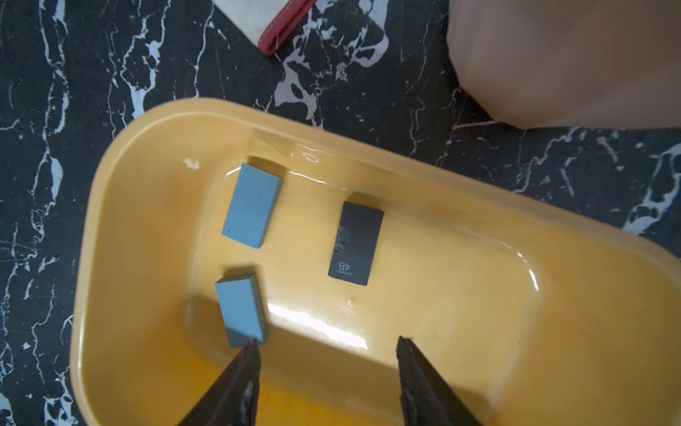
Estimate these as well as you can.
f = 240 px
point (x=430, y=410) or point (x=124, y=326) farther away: point (x=124, y=326)
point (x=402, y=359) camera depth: 9.2 centimetres
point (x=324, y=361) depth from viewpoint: 16.2 centimetres
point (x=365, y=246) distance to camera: 14.2 centimetres
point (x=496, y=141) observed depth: 14.0 centimetres
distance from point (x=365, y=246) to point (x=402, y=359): 6.1 centimetres
